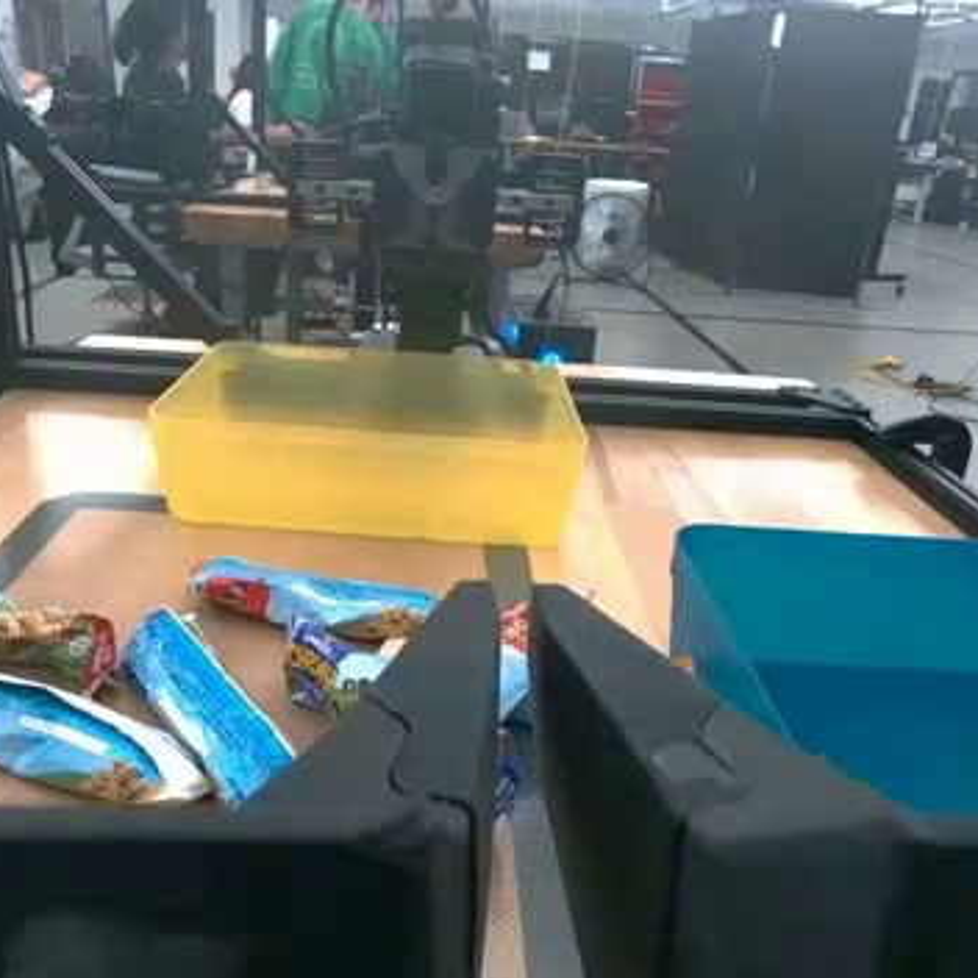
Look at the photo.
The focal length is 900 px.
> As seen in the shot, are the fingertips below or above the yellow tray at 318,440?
below
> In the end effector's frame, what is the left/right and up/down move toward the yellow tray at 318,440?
left: 7.1 centimeters, down: 9.6 centimeters
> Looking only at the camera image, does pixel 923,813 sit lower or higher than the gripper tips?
lower
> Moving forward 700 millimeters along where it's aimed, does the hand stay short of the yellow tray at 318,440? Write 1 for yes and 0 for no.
0
